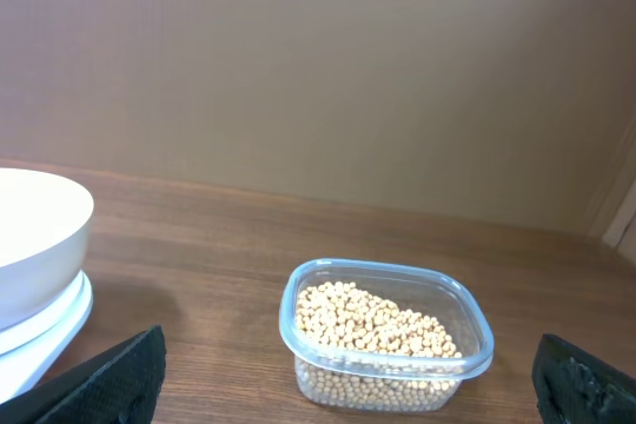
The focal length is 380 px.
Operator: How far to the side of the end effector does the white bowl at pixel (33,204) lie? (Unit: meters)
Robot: Just about 0.275 m to the left.
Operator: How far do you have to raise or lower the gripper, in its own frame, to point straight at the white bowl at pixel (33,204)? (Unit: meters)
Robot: The up/down move of the end effector in its own frame that lines it up with the white bowl at pixel (33,204) is 0.059 m down.
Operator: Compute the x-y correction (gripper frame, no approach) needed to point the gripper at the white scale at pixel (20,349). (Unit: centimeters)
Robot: It's 22.7 cm to the left and 12.3 cm down in the gripper's frame.
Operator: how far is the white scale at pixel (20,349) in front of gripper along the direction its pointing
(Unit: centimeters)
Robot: Roughly 12.3 cm ahead of the tips.
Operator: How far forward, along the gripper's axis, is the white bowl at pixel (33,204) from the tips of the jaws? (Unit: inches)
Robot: 8.8 in forward.
